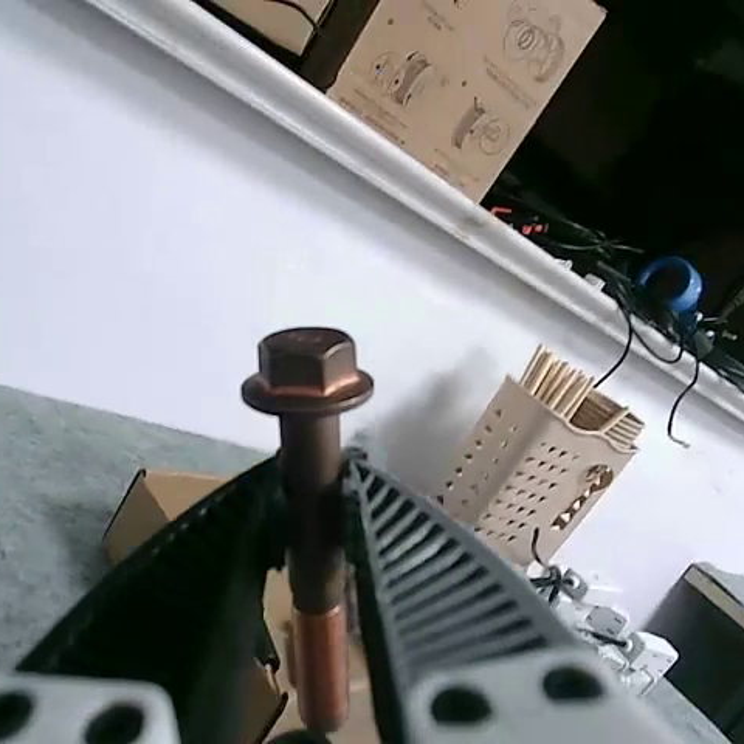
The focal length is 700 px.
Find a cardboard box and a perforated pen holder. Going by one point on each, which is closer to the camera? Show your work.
Cardboard box: at (454, 78), depth ~ 54.9 cm
Perforated pen holder: at (530, 471), depth ~ 60.8 cm
Compare the depths: 54.9 < 60.8
Closer to the camera: cardboard box
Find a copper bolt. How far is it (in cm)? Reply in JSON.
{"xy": [299, 399], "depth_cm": 11.6}
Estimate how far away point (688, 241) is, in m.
1.015
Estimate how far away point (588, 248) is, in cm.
76.7
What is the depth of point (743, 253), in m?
1.047
